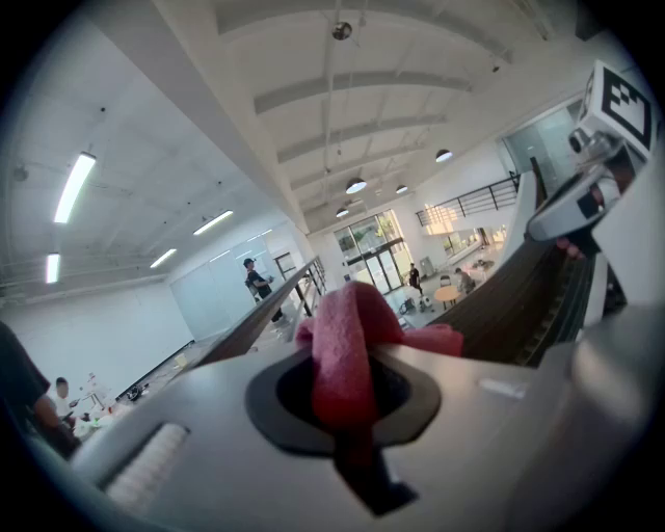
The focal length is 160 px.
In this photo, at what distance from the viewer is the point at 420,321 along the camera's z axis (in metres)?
5.050

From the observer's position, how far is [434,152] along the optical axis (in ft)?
15.694

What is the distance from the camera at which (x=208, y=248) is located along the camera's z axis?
430.4 centimetres

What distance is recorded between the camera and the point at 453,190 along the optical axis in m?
5.073

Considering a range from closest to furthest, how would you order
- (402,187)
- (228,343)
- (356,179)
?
(228,343) < (356,179) < (402,187)

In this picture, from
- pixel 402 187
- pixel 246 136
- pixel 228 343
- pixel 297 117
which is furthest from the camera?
pixel 402 187

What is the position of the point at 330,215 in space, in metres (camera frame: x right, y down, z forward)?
(-0.156, -2.148, 7.557)

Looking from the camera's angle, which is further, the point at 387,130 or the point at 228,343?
the point at 387,130

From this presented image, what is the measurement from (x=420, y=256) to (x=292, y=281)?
8.524m

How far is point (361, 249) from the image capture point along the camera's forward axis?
800.7cm

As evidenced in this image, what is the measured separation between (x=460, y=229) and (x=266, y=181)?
7307 mm

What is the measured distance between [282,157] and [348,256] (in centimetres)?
560.6

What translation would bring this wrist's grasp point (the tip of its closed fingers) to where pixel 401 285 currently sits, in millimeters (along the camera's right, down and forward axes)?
(3820, 1442, 8275)

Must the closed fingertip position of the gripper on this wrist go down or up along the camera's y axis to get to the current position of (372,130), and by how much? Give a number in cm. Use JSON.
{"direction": "up", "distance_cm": 350.0}

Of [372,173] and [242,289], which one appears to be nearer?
[242,289]

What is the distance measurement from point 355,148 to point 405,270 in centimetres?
672.3

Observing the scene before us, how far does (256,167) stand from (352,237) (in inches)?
270.15

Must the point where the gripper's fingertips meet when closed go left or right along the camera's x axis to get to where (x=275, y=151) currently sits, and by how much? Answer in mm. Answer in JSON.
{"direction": "left", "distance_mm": 1387}

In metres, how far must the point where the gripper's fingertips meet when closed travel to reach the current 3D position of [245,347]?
0.460

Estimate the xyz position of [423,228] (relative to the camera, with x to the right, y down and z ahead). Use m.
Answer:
(4.981, -1.724, 7.946)

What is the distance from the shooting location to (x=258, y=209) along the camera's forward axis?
4500 millimetres

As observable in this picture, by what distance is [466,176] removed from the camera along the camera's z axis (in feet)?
13.863

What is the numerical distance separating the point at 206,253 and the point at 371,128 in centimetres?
623.5

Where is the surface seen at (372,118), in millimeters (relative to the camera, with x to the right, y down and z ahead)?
(989, -3614, 3163)

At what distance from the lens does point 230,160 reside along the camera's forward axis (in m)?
2.646

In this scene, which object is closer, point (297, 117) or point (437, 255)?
point (297, 117)

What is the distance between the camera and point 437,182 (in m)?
5.626
